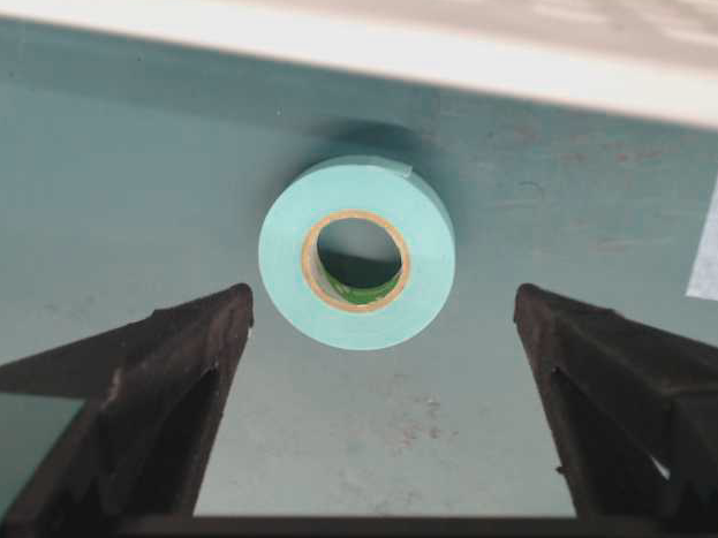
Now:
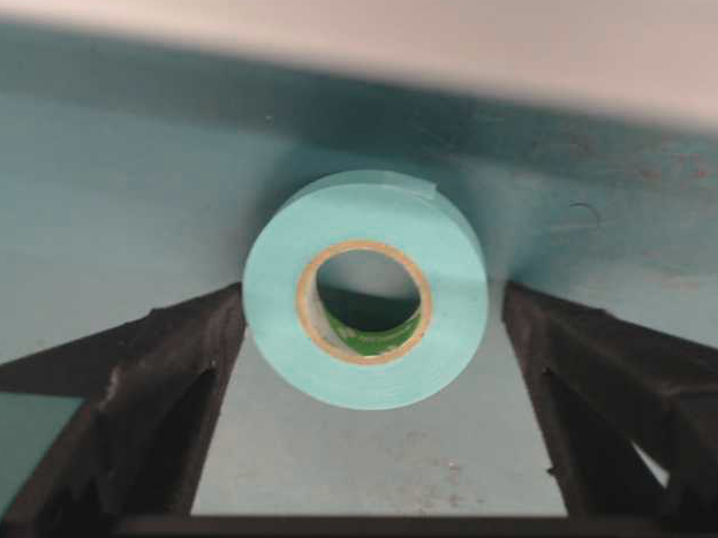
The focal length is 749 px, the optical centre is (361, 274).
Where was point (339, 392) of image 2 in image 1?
[336, 335]
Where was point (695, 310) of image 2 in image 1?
[623, 269]
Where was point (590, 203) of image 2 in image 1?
[536, 181]
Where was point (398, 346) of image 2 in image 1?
[383, 296]
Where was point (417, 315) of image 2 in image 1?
[399, 272]
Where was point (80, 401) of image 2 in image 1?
on the gripper
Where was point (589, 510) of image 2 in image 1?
on the gripper
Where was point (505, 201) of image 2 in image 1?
[468, 180]
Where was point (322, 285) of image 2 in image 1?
[322, 249]
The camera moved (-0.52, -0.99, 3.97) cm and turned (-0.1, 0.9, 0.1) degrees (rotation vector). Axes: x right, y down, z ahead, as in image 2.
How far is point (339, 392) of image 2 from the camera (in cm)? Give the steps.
Match in image 1: (336, 335)
Lens distortion: small
Corrected for the turn = (336, 335) rotated by (0.1, -0.9, -0.1) degrees = (324, 334)
Parallax in y = 334 − 392 = -58 px
Pixels from centre = 334 − 274 = 60 px
Depth = (focal length × move down − pixels from centre × move ahead) / parallax = (749 × (-0.99) − 60 × 3.97) / (-58) = (-741.51 − 238.2) / (-58) = -979.71 / (-58) = 16.9 cm
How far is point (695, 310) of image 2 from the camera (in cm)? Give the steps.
Match in image 1: (623, 269)
Lens distortion: small
Corrected for the turn = (623, 269) rotated by (0.1, -0.9, -0.1) degrees = (610, 267)
Parallax in x = 610 − 695 = -85 px
Pixels from centre = 610 − 361 = 249 px
Depth = (focal length × move right − pixels from centre × move ahead) / parallax = (749 × (-0.52) − 249 × 3.97) / (-85) = (-389.48 − 988.53) / (-85) = -1378.01 / (-85) = 16.2 cm
